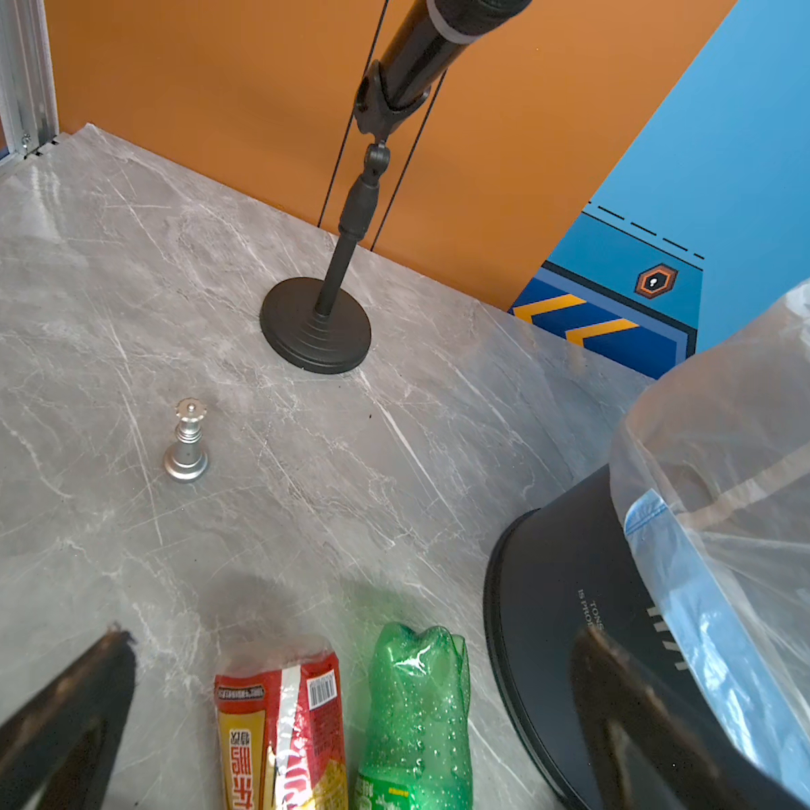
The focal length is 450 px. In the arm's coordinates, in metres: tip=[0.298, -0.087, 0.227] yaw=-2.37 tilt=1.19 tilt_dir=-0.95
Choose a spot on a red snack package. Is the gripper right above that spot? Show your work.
Red snack package: pixel (280, 730)
Spot straight below the gripper: (221, 745)
Gap right in the image ≈ 0.023 m
Gap up in the image ≈ 0.004 m
Image right, in the arm's axes = (cos(yaw), sin(yaw)) = (cos(-2.37), sin(-2.37)) = (-0.717, -0.697)
Image up, in the arm's axes = (-sin(yaw), cos(yaw)) = (0.697, -0.717)
Move = gap right × image right + gap up × image up = 0.023 × (-0.717, -0.697) + 0.004 × (0.697, -0.717) = (-0.014, -0.019) m
Goal = tip + move = (0.298, -0.087) + (-0.014, -0.019) = (0.284, -0.106) m
Distance to move = √((-0.014)² + (-0.019)²) = 0.024 m
Lined up (within 0.02 m)? 0.024 ≥ 0.02, so no
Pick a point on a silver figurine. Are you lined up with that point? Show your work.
Silver figurine: pixel (187, 446)
Spot straight below the gripper: (221, 745)
Gap right in the image ≈ -0.049 m
Gap up in the image ≈ 0.153 m
Image right, in the arm's axes = (cos(yaw), sin(yaw)) = (cos(-2.37), sin(-2.37)) = (-0.717, -0.697)
Image up, in the arm's axes = (-sin(yaw), cos(yaw)) = (0.697, -0.717)
Move = gap right × image right + gap up × image up = -0.049 × (-0.717, -0.697) + 0.153 × (0.697, -0.717) = (0.142, -0.076) m
Goal = tip + move = (0.298, -0.087) + (0.142, -0.076) = (0.440, -0.163) m
Distance to move = √(0.142² + (-0.076)²) = 0.161 m
Lined up (within 0.02 m)? 0.161 ≥ 0.02, so no
